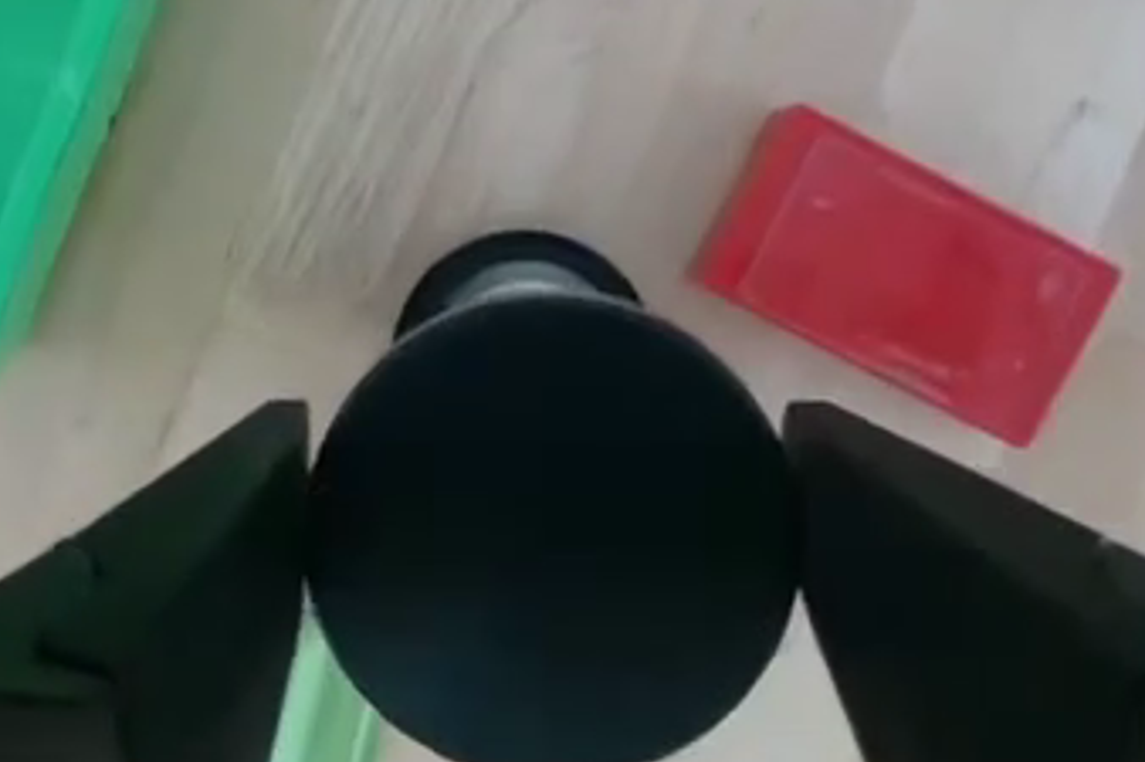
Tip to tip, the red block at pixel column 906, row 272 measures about 6 centimeters.
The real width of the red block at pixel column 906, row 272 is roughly 3 centimeters.
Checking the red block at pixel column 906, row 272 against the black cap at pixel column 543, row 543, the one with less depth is the black cap.
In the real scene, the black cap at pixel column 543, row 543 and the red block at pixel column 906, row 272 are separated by 11 centimeters, point to point.
